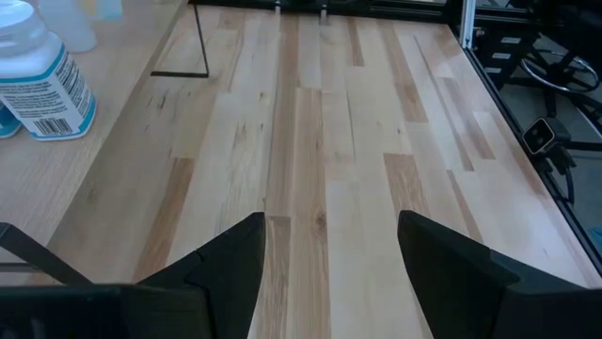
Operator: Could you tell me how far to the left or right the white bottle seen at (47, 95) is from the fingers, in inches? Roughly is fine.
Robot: left 7
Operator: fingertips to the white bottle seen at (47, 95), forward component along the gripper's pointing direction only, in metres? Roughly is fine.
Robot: 0.11
